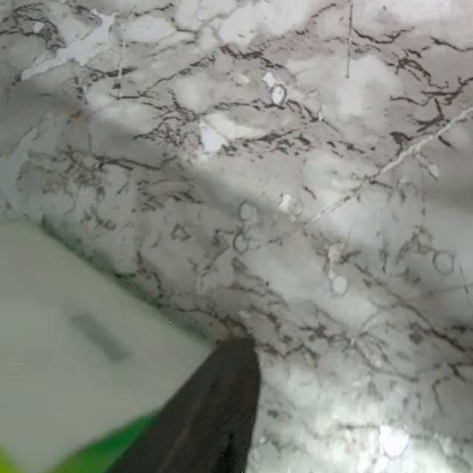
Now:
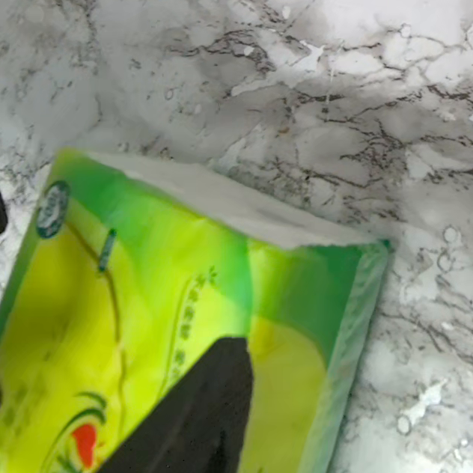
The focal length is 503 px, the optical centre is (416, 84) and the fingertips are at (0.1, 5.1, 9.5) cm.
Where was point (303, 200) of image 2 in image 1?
[97, 191]
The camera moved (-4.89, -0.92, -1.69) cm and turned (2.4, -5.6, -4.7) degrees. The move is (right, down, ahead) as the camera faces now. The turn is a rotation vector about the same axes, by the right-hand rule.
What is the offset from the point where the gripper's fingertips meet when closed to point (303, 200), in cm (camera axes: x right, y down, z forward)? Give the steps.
Match in image 1: (97, 191)
Lens distortion: small
With the camera's turn undone = (97, 191) rotated by (-2.4, 5.6, 4.7) degrees = (152, 183)
Shift in x = 152 - 303 = -151 px
Pixels from centre = 152 - 416 = -264 px
Depth = (focal length × move right - pixels from centre × move ahead) / shift = (503 × (-4.89) - (-264) × (-1.69)) / (-151) = (-2459.67 - 446.16) / (-151) = -2905.83 / (-151) = 19.2 cm
Right of the camera ≈ -4.3 cm
Down from the camera ≈ 4.2 cm
From the fingertips = (right, down, depth) - fingertips = (-4.3, 4.2, 19.2) - (0.1, 5.1, 9.5) = (-4.4, -0.9, 9.7) cm
Between the fingers? no
